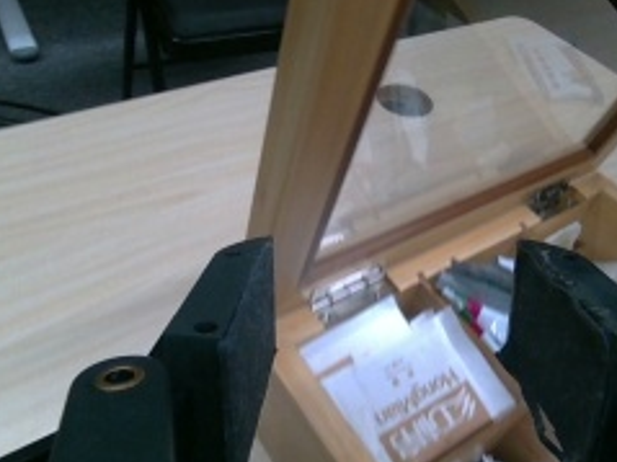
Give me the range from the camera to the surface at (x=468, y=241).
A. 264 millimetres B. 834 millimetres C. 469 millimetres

A

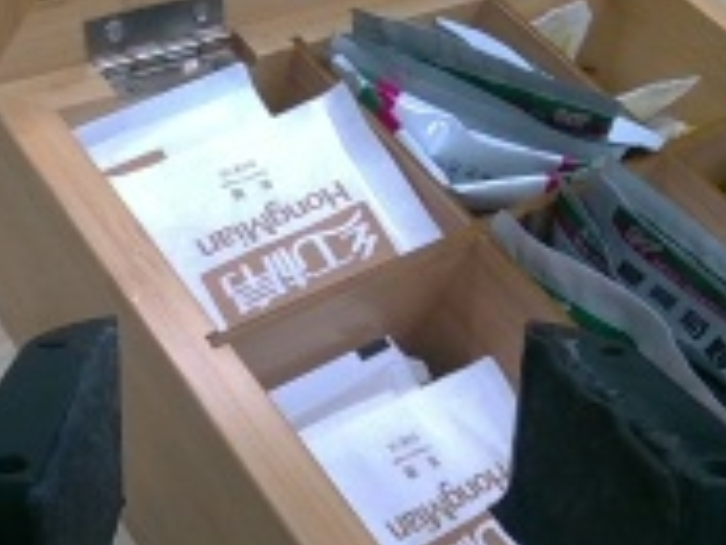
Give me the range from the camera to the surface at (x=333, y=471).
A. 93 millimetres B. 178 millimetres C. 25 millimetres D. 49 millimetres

B

